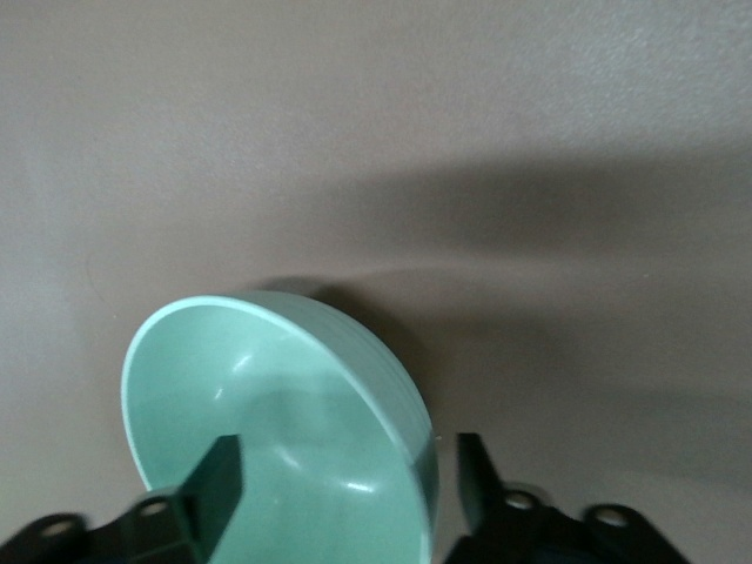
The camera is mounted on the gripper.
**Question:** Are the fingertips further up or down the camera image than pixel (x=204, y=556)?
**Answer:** Up.

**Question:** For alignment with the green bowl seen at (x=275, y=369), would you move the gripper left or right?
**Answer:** left

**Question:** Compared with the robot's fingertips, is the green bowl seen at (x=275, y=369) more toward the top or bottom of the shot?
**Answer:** Top.

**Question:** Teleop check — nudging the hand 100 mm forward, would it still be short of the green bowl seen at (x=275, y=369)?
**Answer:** No.

